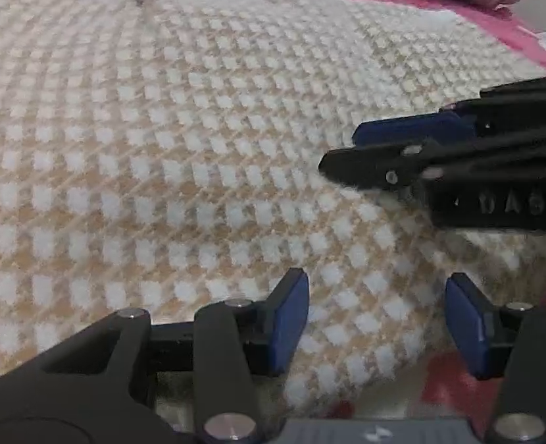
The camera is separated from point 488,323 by 0.100 m.
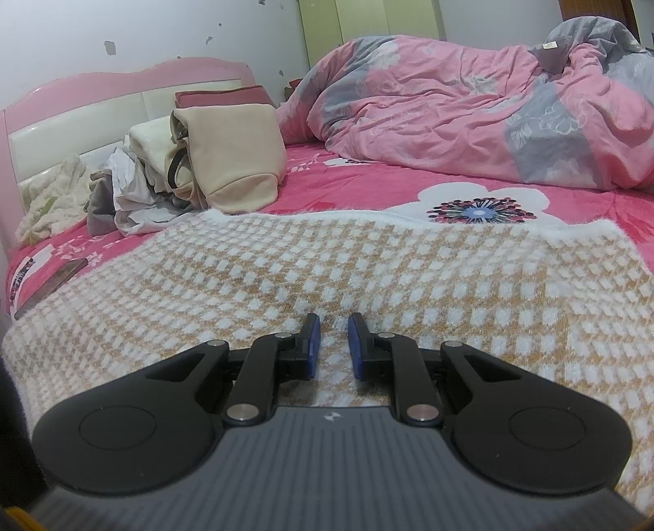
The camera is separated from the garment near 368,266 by 0.156 m.
